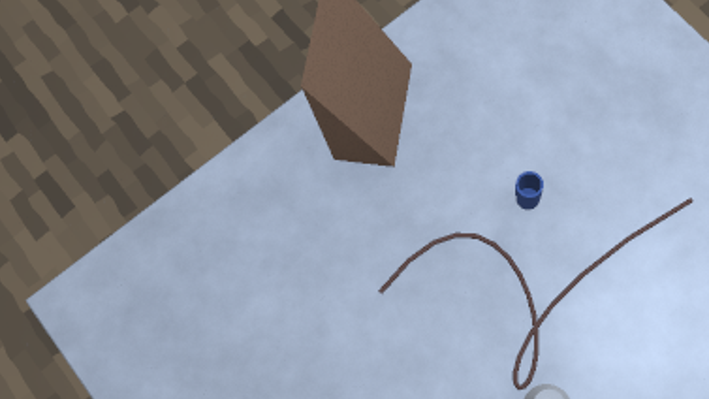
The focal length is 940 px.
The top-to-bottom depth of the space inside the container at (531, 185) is 4cm.
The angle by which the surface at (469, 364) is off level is 0°.
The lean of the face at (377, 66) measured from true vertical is 19°.
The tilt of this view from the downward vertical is 20°.
